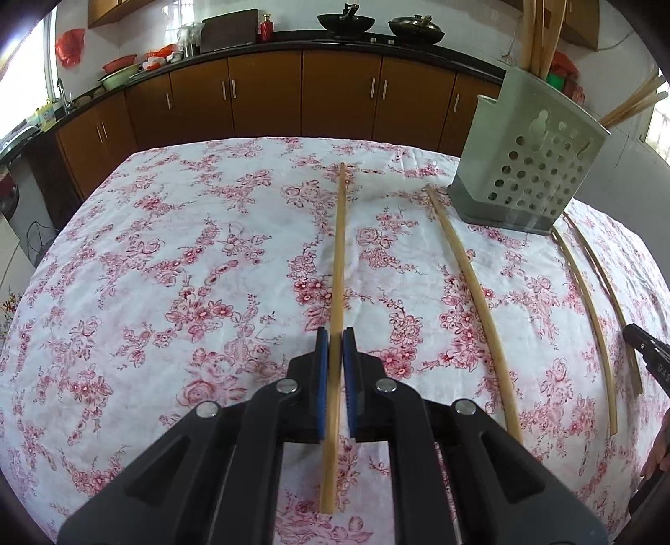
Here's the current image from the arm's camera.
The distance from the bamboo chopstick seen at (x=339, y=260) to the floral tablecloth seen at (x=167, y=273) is 11 cm.
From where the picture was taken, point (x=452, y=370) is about 12 cm away.
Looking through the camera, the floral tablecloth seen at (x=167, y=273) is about 15 cm away.
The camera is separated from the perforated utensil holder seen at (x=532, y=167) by 15 cm.
